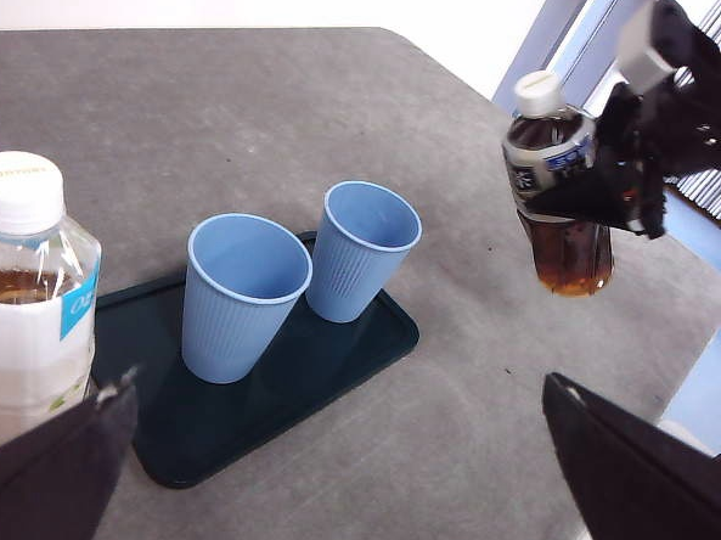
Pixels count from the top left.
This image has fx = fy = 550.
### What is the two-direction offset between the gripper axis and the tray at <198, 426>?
10.0 centimetres to the left, 17.2 centimetres down

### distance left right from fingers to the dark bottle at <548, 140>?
15.1 centimetres to the right

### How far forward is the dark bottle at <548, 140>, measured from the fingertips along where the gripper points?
approx. 30.6 centimetres

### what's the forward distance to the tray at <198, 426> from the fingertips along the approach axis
approx. 21.4 centimetres

